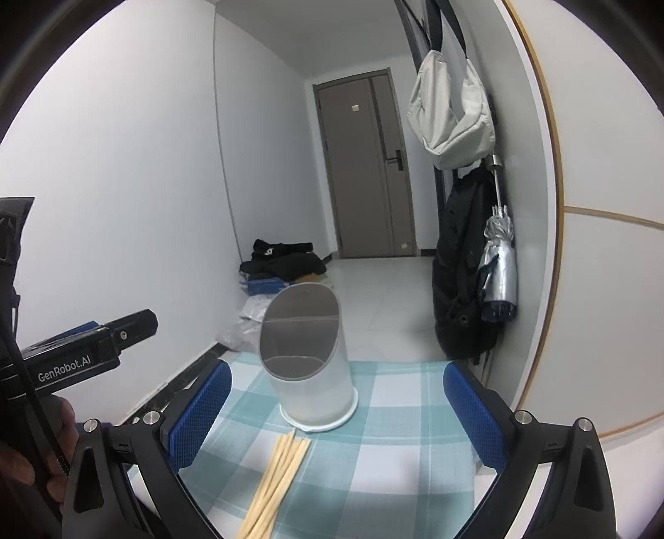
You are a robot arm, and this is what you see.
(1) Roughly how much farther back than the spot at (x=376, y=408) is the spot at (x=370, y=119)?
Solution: The gap is 183.5cm.
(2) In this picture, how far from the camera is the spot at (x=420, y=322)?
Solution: Its depth is about 135.5cm.
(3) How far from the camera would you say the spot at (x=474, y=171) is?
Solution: It's roughly 46.5cm from the lens.
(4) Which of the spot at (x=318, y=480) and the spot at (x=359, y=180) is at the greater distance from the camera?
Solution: The farther one is the spot at (x=359, y=180).
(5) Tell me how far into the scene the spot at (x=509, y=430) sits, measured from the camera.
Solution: Roughly 5.8cm from the viewpoint.
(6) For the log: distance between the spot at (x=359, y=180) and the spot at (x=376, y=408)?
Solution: ~250.6cm
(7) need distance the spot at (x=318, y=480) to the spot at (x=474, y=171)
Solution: 62.1cm or so.
